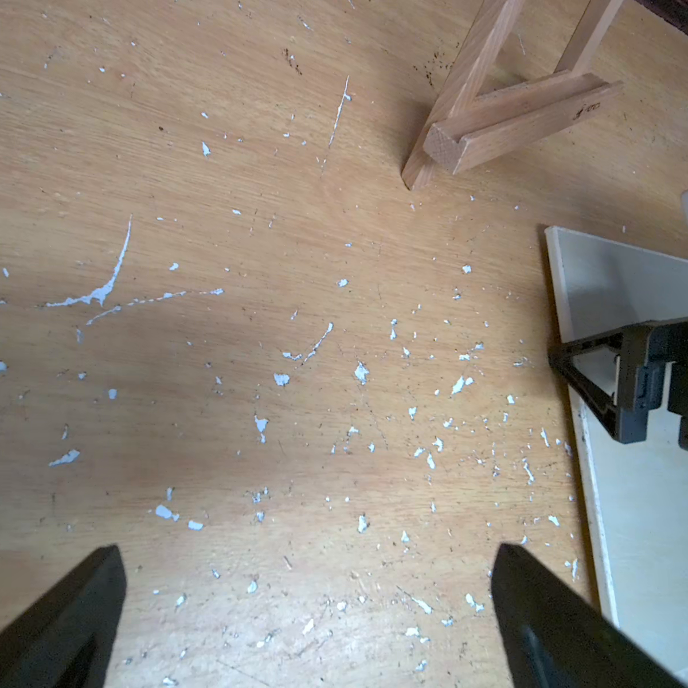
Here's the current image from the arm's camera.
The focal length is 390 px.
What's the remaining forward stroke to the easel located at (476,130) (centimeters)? Approx. 20.3 centimeters.
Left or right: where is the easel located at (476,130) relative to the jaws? Hmm, right.
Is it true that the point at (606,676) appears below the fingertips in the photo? Yes.
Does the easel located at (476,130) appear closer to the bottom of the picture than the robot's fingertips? No.
